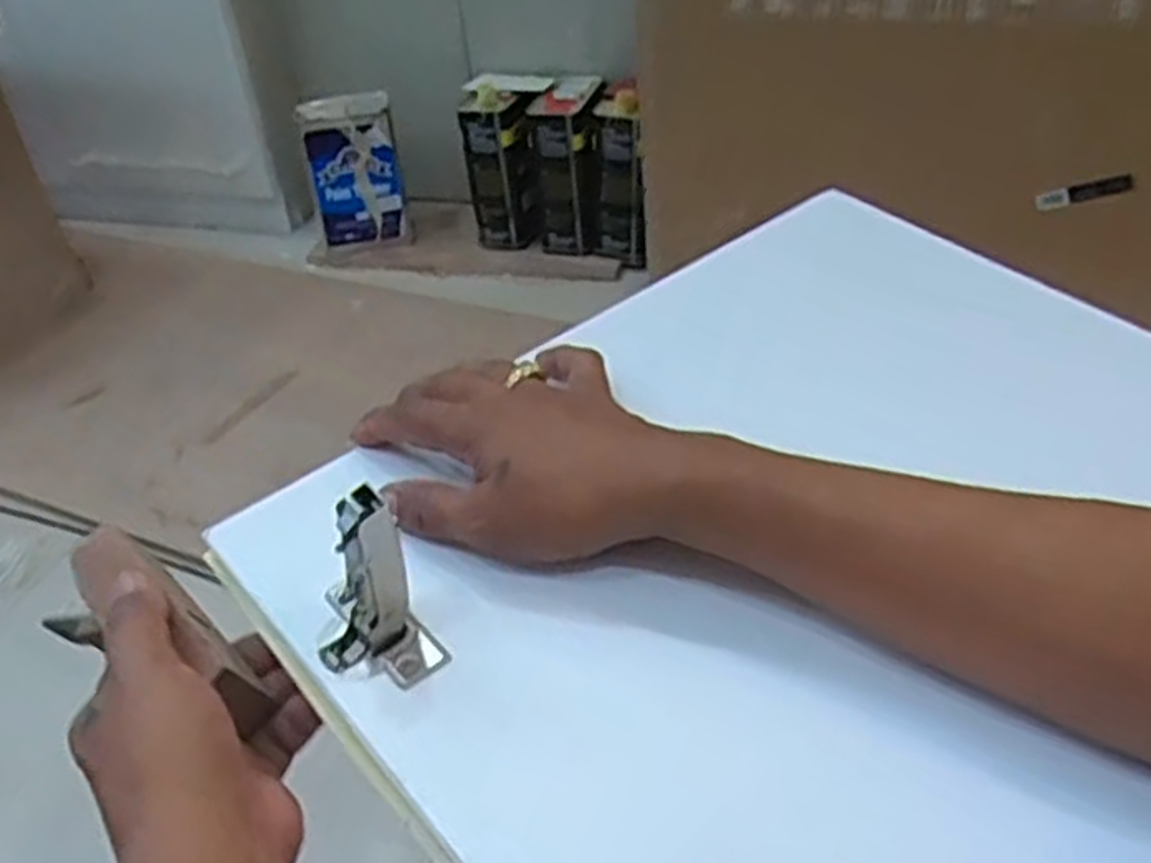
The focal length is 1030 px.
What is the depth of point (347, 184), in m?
1.696
